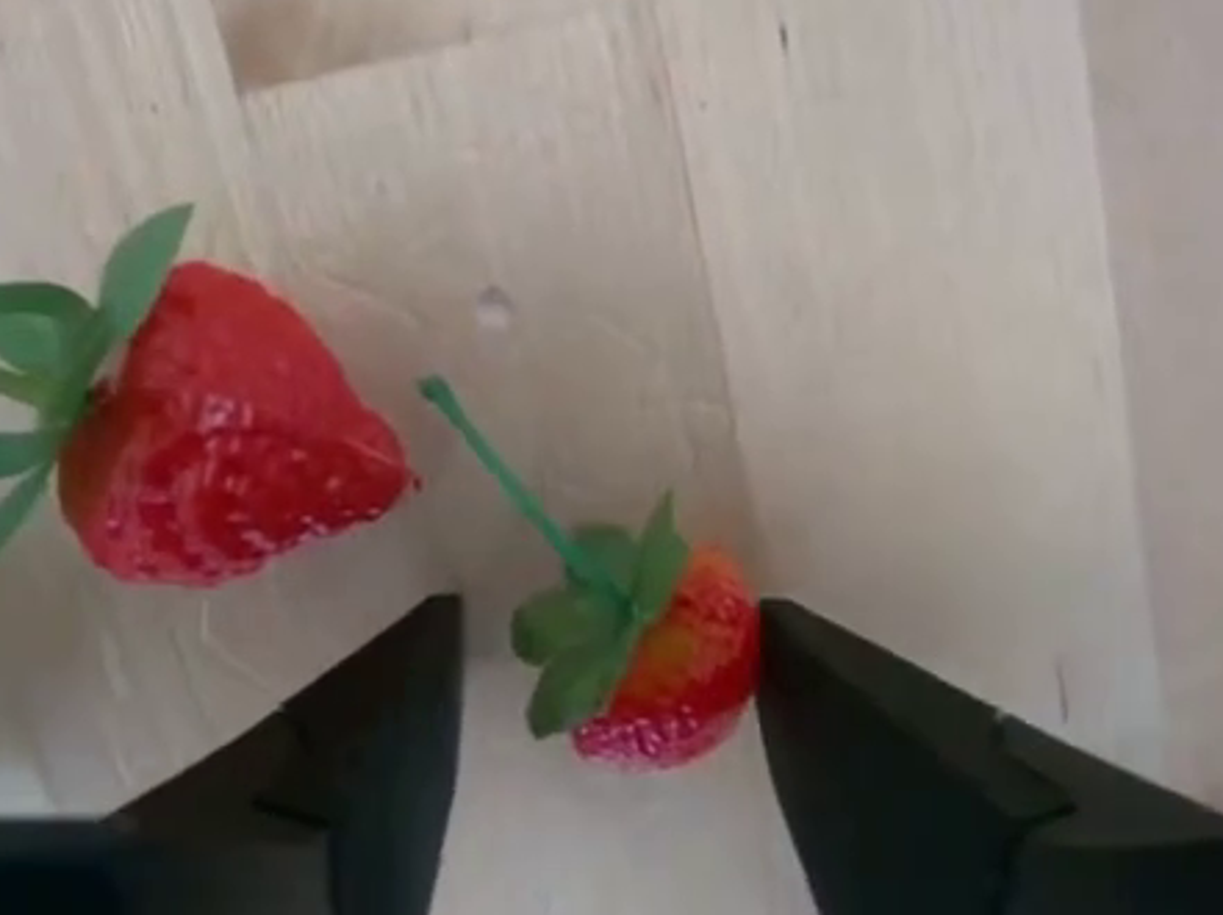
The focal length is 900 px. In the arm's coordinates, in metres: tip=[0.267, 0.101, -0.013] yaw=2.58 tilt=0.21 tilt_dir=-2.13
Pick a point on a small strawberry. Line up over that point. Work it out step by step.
Small strawberry: at (655, 658)
Going straight down, the gripper lands at: (620, 640)
Offset right in the image ≈ 0.003 m
Offset up in the image ≈ 0.003 m
Image right, in the arm's axes = (cos(yaw), sin(yaw)) = (cos(2.58), sin(2.58)) = (-0.846, 0.533)
Image up, in the arm's axes = (-sin(yaw), cos(yaw)) = (-0.533, -0.846)
Move = offset right * image right + offset up * image up = 0.003 * (-0.846, 0.533) + 0.003 * (-0.533, -0.846) = (-0.004, -0.001) m
Target = tip + move = (0.267, 0.101) + (-0.004, -0.001) = (0.263, 0.100) m
Distance to move = sqrt((-0.004)^2 + (-0.001)^2) = 0.004 m
Already lined up (within 0.02 m)? 0.004 < 0.02, so yes
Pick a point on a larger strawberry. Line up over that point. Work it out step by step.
Larger strawberry: at (223, 422)
Going straight down, the gripper lands at: (620, 640)
Offset right in the image ≈ -0.038 m
Offset up in the image ≈ 0.029 m
Image right, in the arm's axes = (cos(yaw), sin(yaw)) = (cos(2.58), sin(2.58)) = (-0.846, 0.533)
Image up, in the arm's axes = (-sin(yaw), cos(yaw)) = (-0.533, -0.846)
Move = offset right * image right + offset up * image up = -0.038 * (-0.846, 0.533) + 0.029 * (-0.533, -0.846) = (0.017, -0.045) m
Target = tip + move = (0.267, 0.101) + (0.017, -0.045) = (0.284, 0.056) m
Distance to move = sqrt(0.017^2 + (-0.045)^2) = 0.048 m
Already lined up (within 0.02 m)? 0.048 >= 0.02, so no
